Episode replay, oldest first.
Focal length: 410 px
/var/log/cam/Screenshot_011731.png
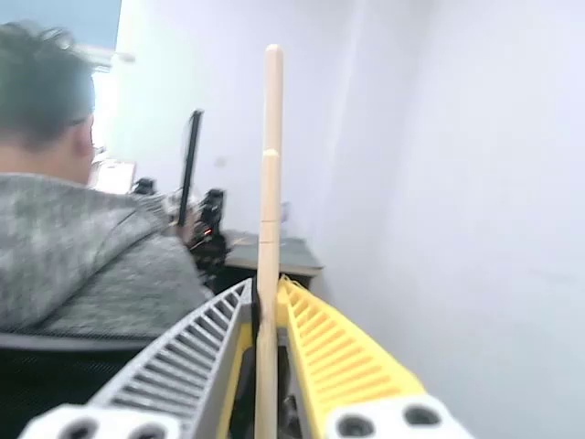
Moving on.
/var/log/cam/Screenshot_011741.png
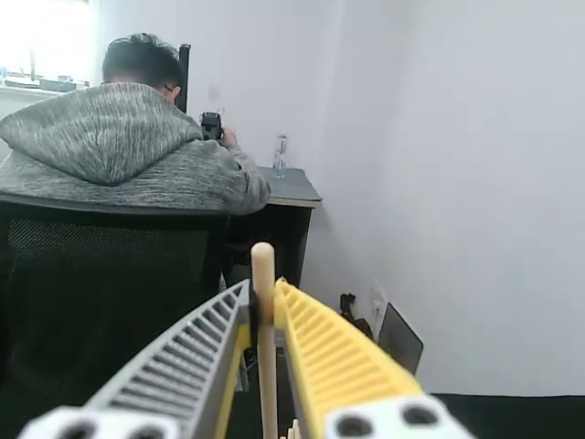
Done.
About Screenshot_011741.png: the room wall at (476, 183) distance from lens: 1.1 meters
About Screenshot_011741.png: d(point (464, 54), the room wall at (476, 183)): 0.4 meters
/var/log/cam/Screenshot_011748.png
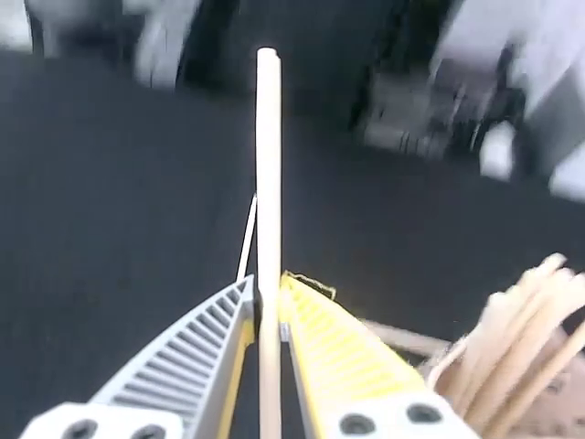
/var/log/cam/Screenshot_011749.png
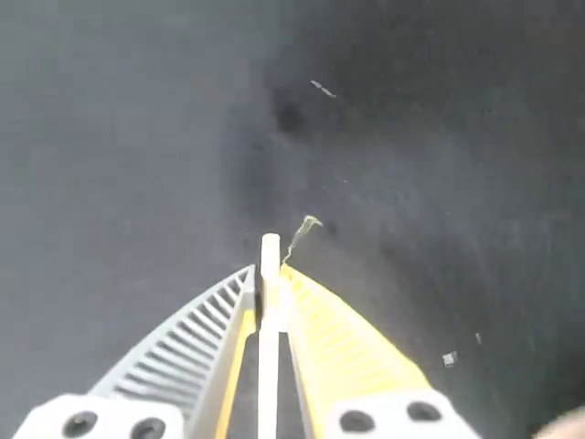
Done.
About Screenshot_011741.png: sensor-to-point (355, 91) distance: 1.7 meters
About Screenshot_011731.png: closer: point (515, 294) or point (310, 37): Point (515, 294)
